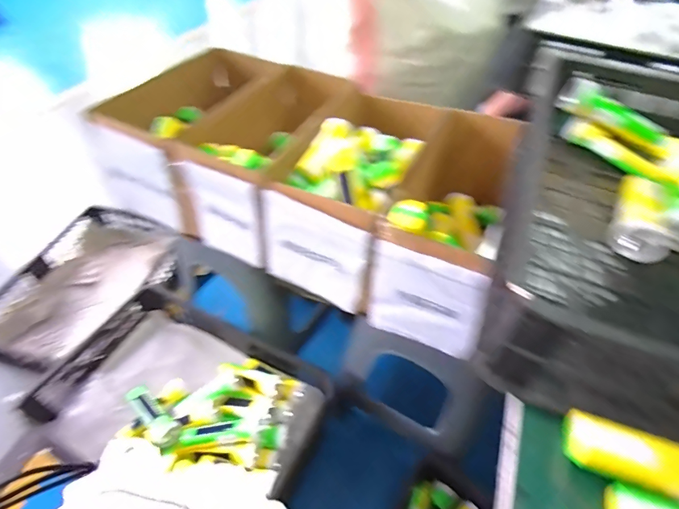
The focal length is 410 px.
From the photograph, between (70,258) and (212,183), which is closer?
(212,183)

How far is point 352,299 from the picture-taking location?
0.77 metres

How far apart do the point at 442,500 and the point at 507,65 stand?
4.074 feet

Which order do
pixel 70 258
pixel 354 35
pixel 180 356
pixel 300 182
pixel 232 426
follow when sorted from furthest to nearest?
pixel 70 258 > pixel 180 356 > pixel 354 35 > pixel 232 426 > pixel 300 182

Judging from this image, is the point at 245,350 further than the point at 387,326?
Yes

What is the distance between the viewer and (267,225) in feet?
2.42

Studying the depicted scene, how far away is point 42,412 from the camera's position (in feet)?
3.07

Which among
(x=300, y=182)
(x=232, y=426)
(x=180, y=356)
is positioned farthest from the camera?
(x=180, y=356)

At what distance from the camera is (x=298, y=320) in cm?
116.5

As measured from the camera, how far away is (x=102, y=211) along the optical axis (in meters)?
1.46

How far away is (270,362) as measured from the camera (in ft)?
3.49

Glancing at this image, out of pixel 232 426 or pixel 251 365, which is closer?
pixel 232 426

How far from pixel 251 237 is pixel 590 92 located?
65.4 centimetres

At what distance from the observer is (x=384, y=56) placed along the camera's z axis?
1044 millimetres

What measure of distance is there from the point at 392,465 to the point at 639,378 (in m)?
0.78

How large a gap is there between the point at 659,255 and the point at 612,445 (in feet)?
1.00

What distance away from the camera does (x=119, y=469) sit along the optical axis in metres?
0.22

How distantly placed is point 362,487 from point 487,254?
739 millimetres

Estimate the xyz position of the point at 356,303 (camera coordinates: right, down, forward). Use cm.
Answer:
(3.2, 9.2, 76.1)

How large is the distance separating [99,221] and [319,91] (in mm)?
979

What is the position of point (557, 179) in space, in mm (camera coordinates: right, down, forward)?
(374, -129, 697)

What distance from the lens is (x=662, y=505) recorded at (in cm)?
33.6

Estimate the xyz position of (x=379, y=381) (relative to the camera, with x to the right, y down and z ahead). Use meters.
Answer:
(0.125, 0.400, 1.281)
